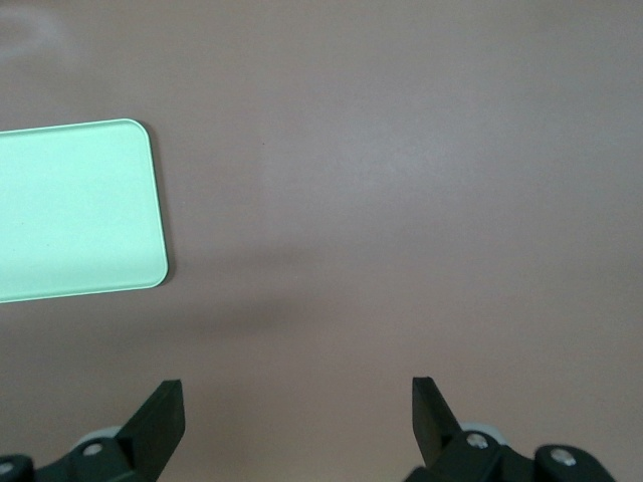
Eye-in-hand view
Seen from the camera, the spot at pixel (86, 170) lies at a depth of 60.4 cm.
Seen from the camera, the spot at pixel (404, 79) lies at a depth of 58.9 cm.
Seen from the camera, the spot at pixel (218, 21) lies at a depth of 58.1 cm.
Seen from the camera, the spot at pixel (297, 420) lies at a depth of 65.3 cm.
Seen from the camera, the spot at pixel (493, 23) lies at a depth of 57.9 cm.
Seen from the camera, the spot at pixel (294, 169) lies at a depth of 60.6 cm.
